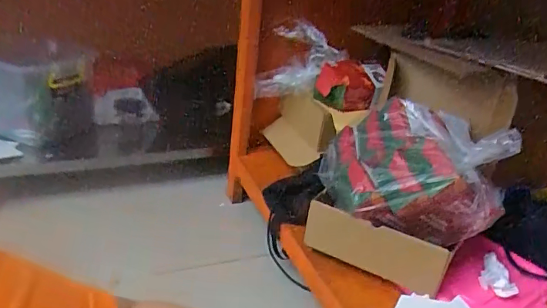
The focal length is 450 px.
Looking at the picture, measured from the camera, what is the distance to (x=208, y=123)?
48.41 inches

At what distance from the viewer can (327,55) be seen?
1.067m

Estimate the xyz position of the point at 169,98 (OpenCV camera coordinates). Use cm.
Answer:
(-28.4, -15.1, 122.6)

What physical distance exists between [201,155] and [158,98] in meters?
0.201

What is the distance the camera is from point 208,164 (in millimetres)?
1325

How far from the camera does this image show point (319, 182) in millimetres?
907

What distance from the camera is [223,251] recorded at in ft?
4.215

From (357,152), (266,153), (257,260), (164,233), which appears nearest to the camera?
(357,152)

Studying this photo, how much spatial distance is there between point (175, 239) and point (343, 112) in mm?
631

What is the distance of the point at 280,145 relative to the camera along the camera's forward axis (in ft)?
4.302

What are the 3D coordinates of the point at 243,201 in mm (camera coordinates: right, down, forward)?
(-83, 134, 1263)

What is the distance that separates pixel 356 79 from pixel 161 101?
1.905 ft

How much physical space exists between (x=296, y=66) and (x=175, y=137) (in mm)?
434

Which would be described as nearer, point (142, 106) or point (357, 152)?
point (357, 152)

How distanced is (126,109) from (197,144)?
257 millimetres

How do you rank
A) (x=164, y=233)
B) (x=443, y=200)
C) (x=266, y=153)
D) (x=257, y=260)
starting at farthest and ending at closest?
(x=164, y=233)
(x=266, y=153)
(x=257, y=260)
(x=443, y=200)

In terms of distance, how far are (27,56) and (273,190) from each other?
69.3cm

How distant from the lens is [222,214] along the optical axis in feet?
4.249

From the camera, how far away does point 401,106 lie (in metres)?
0.793

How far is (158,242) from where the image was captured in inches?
52.00

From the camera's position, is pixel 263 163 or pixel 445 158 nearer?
pixel 445 158

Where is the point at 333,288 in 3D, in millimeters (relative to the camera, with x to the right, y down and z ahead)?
(116, 258, 861)

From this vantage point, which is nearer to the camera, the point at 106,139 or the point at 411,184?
the point at 411,184
